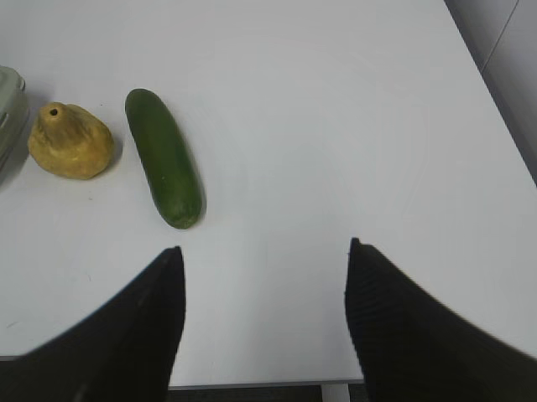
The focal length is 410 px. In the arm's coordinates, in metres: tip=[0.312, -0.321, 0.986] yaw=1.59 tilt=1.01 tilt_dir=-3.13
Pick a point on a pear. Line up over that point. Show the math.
Pear: pixel (70, 141)
Spot straight below the gripper: (256, 383)
Offset right in the image ≈ -0.159 m
Offset up in the image ≈ 0.185 m
Image right, in the arm's axes = (cos(yaw), sin(yaw)) = (cos(1.59), sin(1.59)) = (-0.019, 1.000)
Image up, in the arm's axes = (-sin(yaw), cos(yaw)) = (-1.000, -0.019)
Move = offset right × image right + offset up × image up = -0.159 × (-0.019, 1.000) + 0.185 × (-1.000, -0.019) = (-0.182, -0.163) m
Target = tip + move = (0.312, -0.321) + (-0.182, -0.163) = (0.130, -0.484) m
Distance to move = √((-0.182)² + (-0.163)²) = 0.244 m
Lined up already (within 0.02 m)? 0.244 ≥ 0.02, so no
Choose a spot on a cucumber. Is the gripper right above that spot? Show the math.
Cucumber: pixel (164, 157)
Spot straight below the gripper: (256, 383)
Offset right in the image ≈ -0.083 m
Offset up in the image ≈ 0.179 m
Image right, in the arm's axes = (cos(yaw), sin(yaw)) = (cos(1.59), sin(1.59)) = (-0.019, 1.000)
Image up, in the arm's axes = (-sin(yaw), cos(yaw)) = (-1.000, -0.019)
Move = offset right × image right + offset up × image up = -0.083 × (-0.019, 1.000) + 0.179 × (-1.000, -0.019) = (-0.177, -0.086) m
Target = tip + move = (0.312, -0.321) + (-0.177, -0.086) = (0.135, -0.407) m
Distance to move = √((-0.177)² + (-0.086)²) = 0.197 m
Lined up (within 0.02 m)? 0.197 ≥ 0.02, so no
